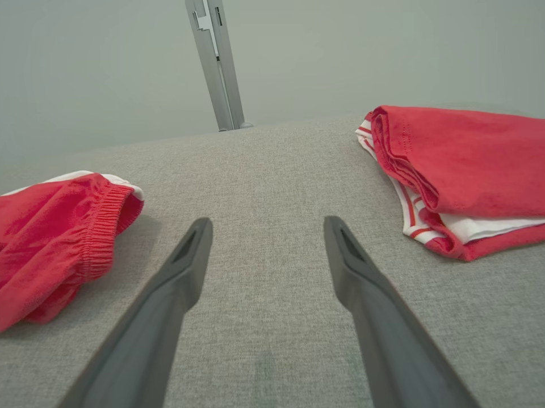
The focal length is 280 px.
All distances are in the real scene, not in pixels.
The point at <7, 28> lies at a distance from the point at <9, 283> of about 0.758 m.
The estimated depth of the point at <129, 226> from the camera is 0.246 m.
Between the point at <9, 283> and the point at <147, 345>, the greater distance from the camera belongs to the point at <9, 283>.
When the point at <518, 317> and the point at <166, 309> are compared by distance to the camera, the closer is the point at <166, 309>.
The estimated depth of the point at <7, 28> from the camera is 0.577 m.
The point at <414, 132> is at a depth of 0.253 m.
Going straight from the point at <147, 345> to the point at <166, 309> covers 0.010 m.
